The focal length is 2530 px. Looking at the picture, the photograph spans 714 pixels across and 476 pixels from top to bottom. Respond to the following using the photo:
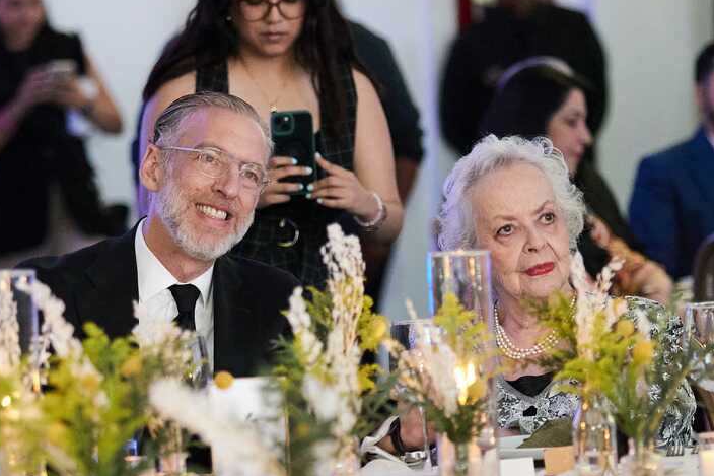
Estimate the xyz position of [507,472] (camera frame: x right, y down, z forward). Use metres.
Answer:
(0.24, 0.37, 3.96)

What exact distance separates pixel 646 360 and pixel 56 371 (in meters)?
0.83

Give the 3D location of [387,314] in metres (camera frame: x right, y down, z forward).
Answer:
(0.13, 0.32, 10.60)

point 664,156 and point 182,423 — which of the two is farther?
point 664,156

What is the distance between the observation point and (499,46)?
34.6 ft

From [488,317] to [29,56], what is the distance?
5.38m

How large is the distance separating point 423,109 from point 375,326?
7.21 meters

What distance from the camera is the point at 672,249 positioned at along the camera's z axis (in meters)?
9.39

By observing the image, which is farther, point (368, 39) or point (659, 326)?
point (368, 39)

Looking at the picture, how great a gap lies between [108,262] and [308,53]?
1.25 meters

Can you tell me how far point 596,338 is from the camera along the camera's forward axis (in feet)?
11.8

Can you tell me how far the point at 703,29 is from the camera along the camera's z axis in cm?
1191

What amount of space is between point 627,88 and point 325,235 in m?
5.87

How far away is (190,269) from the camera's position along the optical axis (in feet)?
16.5

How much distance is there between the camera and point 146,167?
17.2 feet

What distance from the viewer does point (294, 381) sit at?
3.34 metres

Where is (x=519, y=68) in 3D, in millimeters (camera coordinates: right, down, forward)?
(540, -562, 8379)

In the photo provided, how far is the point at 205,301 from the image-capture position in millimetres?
4980

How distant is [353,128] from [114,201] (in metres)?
3.49

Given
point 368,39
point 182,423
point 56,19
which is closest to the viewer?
point 182,423

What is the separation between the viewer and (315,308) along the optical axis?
3.75 metres

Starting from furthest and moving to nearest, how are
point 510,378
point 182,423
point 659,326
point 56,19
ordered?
1. point 56,19
2. point 510,378
3. point 659,326
4. point 182,423

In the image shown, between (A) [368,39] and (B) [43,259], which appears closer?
(B) [43,259]
